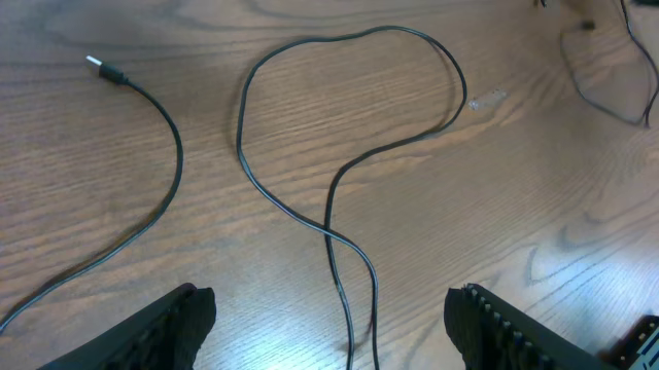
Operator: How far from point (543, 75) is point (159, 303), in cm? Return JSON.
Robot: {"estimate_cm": 65.5}
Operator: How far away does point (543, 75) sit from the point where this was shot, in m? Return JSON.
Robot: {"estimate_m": 0.556}
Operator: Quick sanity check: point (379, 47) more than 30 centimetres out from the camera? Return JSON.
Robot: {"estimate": true}
